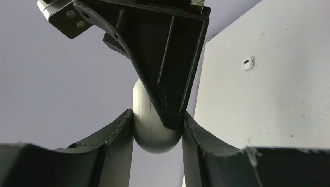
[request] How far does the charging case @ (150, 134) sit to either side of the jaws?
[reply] 0.5 cm left
